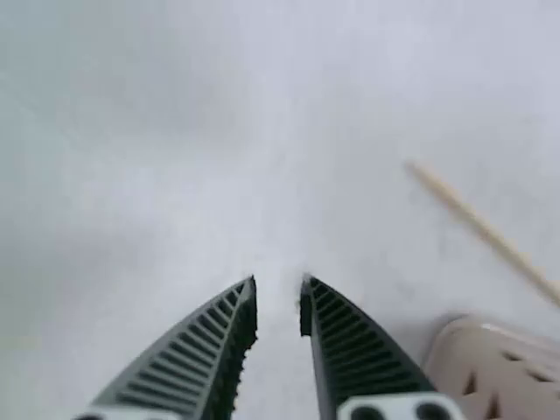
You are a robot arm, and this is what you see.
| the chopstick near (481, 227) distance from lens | 22.3 centimetres |
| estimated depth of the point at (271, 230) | 21.2 centimetres |
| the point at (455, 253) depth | 22.3 centimetres |
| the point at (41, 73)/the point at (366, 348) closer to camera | the point at (366, 348) |
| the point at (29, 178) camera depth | 19.6 centimetres |
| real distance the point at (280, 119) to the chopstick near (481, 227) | 12.8 centimetres |
